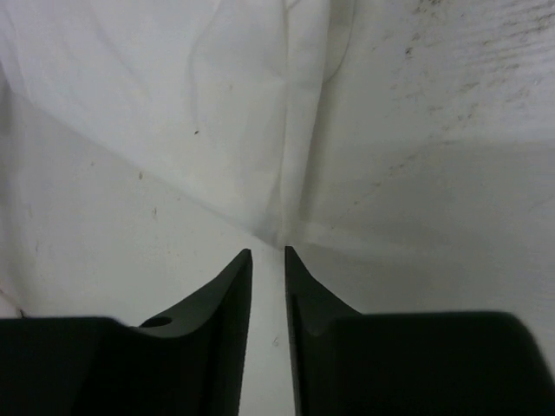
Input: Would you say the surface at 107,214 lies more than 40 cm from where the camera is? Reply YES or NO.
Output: NO
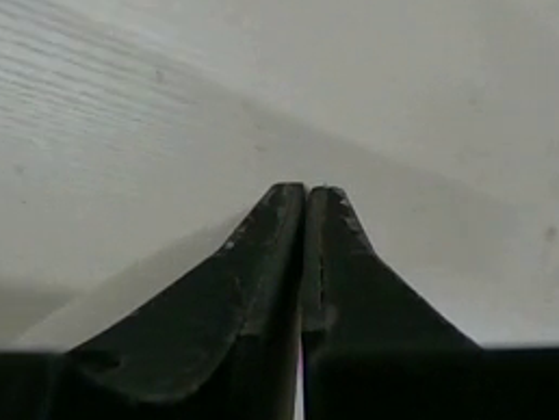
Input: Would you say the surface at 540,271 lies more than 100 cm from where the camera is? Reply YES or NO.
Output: NO
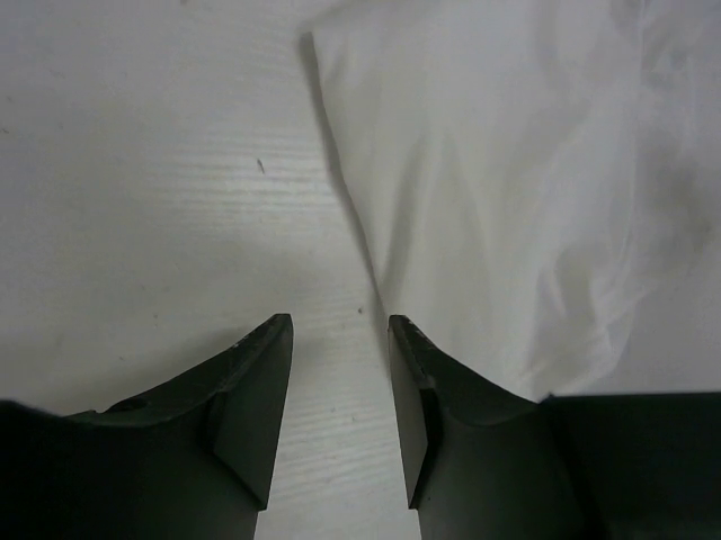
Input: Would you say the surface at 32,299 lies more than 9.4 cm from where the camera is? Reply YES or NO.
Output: YES
